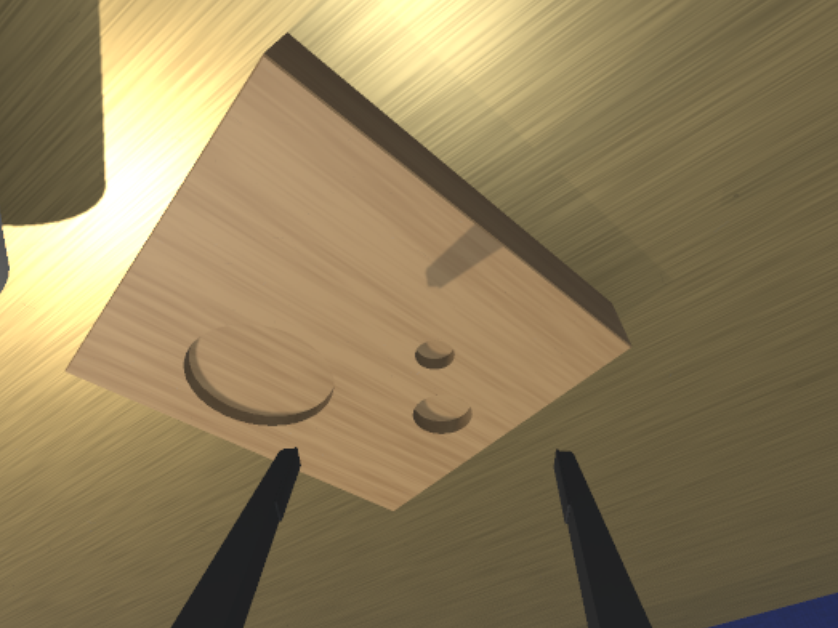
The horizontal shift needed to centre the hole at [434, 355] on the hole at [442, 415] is 0.031 meters.
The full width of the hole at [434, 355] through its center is 0.014 meters.
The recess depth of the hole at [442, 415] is 0.006 meters.
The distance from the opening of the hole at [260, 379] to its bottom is 0.005 meters.
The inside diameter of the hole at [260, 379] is 0.050 meters.
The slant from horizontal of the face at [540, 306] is 0°.
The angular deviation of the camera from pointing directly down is 39°.
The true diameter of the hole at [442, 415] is 0.022 meters.
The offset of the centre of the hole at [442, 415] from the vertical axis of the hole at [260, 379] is 0.066 meters.
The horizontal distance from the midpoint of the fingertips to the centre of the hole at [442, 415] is 0.042 meters.
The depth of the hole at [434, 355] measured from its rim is 0.005 meters.
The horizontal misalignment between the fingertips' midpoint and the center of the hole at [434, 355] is 0.011 meters.
